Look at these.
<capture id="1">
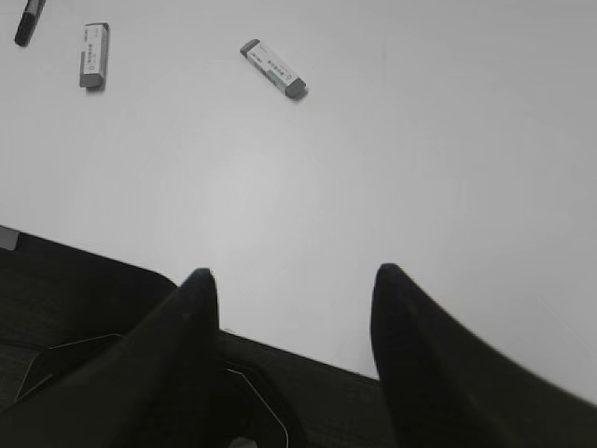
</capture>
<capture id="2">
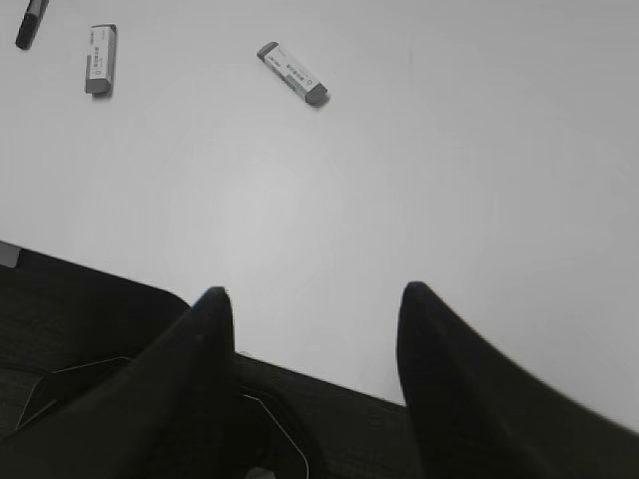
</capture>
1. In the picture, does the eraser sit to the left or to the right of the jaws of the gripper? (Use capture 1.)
Left.
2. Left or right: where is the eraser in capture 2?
Left.
